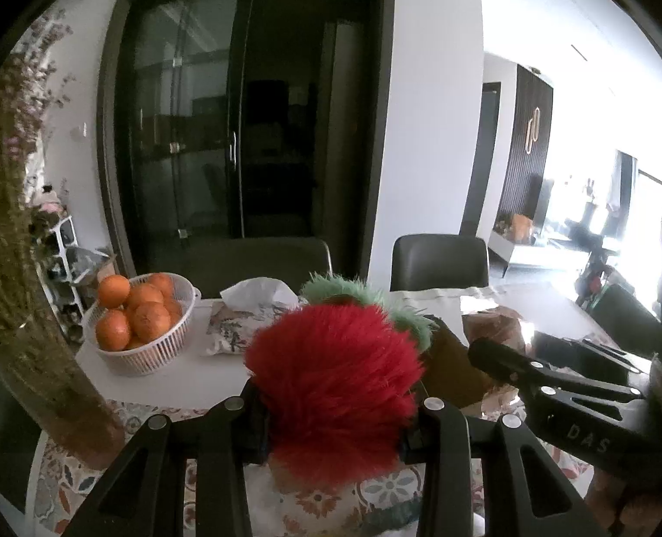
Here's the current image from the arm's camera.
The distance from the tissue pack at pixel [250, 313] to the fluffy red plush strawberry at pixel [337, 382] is 0.40 m.
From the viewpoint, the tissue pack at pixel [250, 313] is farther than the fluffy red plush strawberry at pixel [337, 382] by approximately 0.37 m.
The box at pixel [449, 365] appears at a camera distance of 0.30 m.
